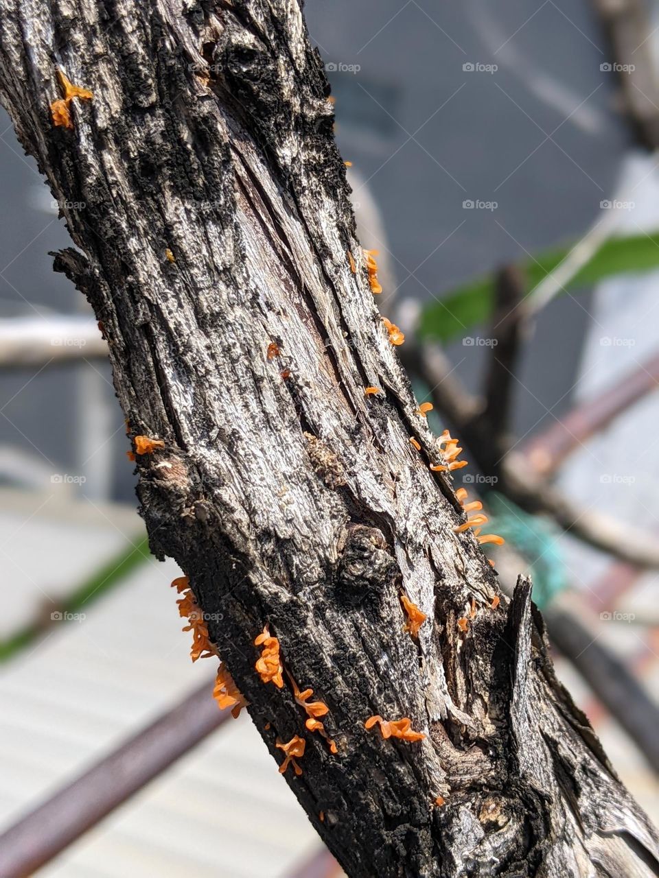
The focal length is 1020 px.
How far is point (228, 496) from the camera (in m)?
0.153
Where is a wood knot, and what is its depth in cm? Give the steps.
Position in the image: (363, 564)
Edge pixels: (357, 605), (367, 527)
Apparent size = √((367 − 357)² + (605 − 527)²) = 79 px
True size ≈ 1.2 cm
Distance from the camera = focal length × true size ÷ apparent size = 1020 × 1.2 ÷ 79 = 15.5 cm
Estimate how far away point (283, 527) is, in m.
0.154
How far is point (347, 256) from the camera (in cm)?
16.4
